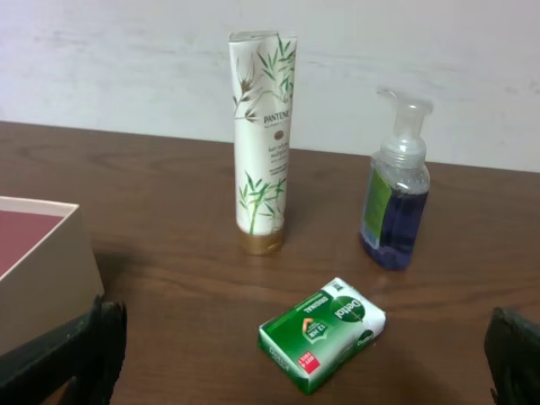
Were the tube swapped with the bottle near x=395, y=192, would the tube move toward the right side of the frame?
Yes.
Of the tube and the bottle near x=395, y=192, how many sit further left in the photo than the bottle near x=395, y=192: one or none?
One.
